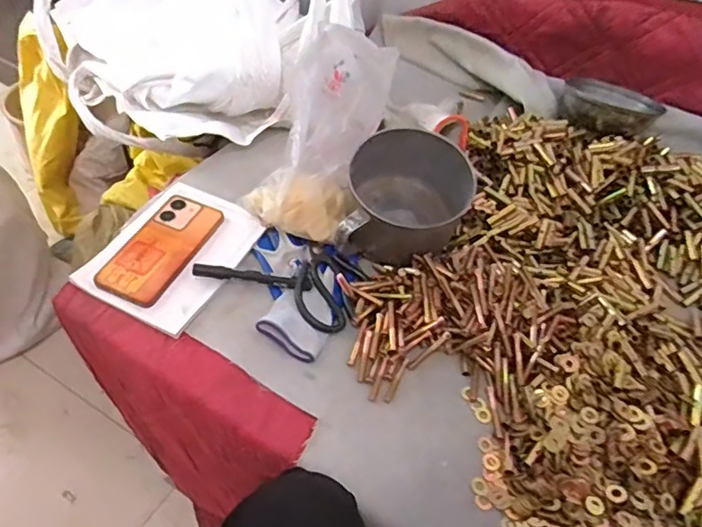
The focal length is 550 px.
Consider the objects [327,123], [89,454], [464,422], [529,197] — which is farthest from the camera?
[89,454]

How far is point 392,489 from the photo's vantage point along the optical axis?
0.495 metres

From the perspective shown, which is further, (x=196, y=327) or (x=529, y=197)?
(x=529, y=197)

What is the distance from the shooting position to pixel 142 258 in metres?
0.617

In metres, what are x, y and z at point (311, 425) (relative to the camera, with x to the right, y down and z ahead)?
(-0.039, 0.155, 0.518)

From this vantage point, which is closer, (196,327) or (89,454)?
(196,327)

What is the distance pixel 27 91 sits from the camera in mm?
1088

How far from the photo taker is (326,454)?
500 millimetres

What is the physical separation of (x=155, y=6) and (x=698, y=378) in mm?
911

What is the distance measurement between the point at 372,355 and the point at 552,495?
0.684 ft

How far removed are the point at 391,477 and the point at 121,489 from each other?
0.562 meters

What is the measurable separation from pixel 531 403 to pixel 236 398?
0.960ft

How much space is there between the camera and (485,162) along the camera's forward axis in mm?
769

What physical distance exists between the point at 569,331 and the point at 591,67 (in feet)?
1.693

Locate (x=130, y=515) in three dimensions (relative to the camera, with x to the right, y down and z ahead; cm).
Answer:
(-34.4, 39.2, 81.9)

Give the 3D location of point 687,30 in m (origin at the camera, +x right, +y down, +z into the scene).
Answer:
(0.468, -0.324, 0.831)

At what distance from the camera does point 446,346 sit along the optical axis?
1.972 ft

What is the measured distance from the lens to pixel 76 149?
112.8 cm

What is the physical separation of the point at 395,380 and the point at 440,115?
0.380 meters

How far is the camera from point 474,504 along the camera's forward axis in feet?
1.640

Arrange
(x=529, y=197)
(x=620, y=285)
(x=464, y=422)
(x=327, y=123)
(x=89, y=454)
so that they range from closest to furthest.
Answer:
(x=464, y=422), (x=327, y=123), (x=620, y=285), (x=529, y=197), (x=89, y=454)

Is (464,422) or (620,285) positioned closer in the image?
(464,422)

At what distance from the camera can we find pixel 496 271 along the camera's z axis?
628mm
